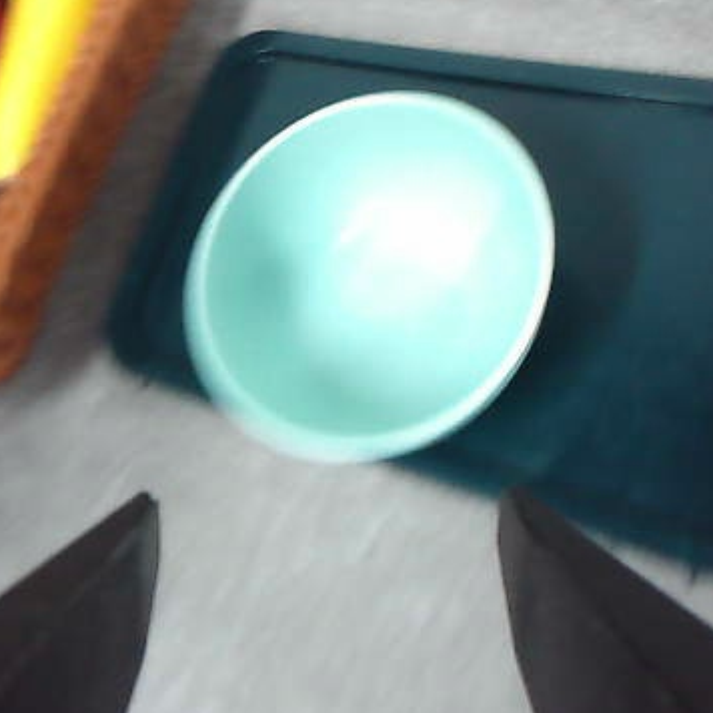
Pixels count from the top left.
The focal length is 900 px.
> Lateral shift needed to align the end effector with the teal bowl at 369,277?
right: 1.7 cm
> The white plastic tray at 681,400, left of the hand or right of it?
can't see any white plastic tray
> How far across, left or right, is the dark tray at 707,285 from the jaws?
right: 12.6 cm
